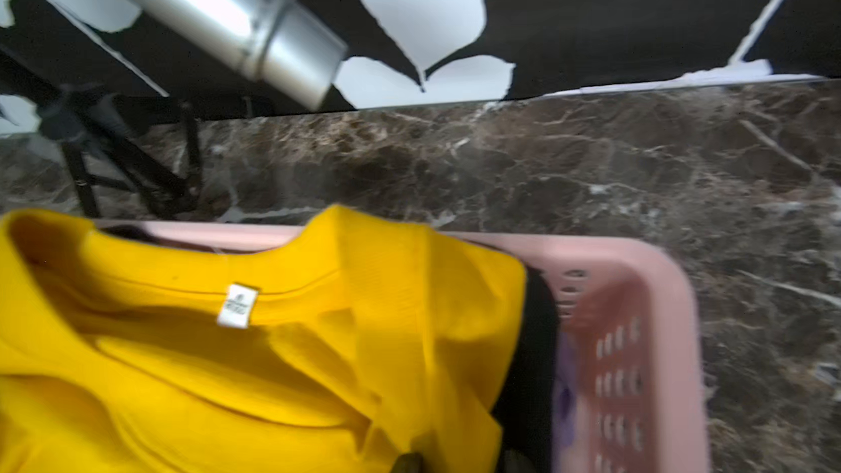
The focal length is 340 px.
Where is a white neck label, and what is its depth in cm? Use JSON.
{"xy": [237, 305], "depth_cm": 14.1}
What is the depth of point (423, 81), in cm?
25.9
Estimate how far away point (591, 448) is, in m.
0.15
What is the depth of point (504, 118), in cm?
23.3
